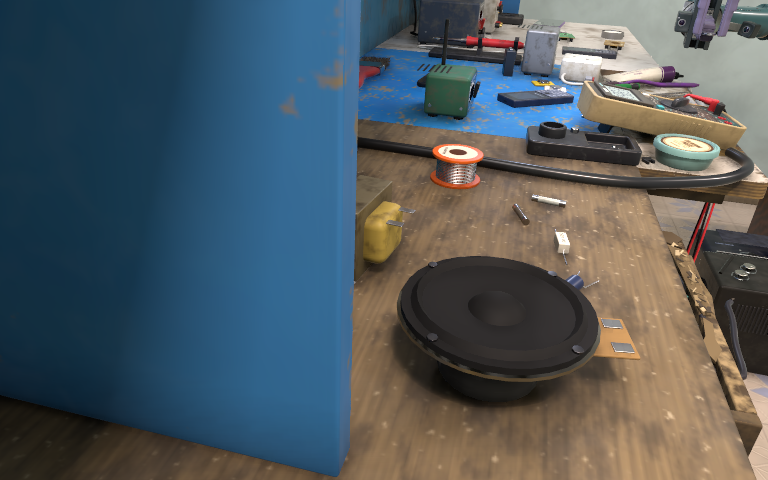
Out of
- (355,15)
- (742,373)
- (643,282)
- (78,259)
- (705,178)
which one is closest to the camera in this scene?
(355,15)

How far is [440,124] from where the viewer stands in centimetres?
77.8

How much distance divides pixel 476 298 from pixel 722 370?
25.1 centimetres

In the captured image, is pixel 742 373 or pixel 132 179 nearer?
pixel 132 179

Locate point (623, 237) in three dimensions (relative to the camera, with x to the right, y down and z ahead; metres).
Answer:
(0.208, -0.002, 0.507)

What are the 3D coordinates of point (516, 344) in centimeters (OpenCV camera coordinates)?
(6.7, 5.3, 29.5)

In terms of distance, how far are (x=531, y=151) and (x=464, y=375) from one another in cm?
42.5

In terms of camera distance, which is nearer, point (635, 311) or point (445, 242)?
point (635, 311)

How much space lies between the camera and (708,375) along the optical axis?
1.149 ft

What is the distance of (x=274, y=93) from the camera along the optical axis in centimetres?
19.3

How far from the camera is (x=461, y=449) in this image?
11.48 inches

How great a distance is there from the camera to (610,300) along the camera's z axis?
41.8cm

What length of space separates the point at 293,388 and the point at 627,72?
3.256 feet

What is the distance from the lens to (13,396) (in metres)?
0.306

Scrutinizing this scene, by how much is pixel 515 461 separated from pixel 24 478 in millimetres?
229

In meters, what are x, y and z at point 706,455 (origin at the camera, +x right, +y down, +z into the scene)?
(0.163, 0.109, 0.295)

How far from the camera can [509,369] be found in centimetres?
27.7

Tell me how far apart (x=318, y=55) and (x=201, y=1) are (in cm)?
4.1

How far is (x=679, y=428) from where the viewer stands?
31.1cm

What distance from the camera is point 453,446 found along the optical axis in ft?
0.961

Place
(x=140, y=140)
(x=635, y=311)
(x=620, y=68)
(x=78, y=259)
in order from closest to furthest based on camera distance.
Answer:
(x=140, y=140), (x=78, y=259), (x=635, y=311), (x=620, y=68)

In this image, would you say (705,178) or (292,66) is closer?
(292,66)

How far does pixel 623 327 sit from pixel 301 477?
197mm
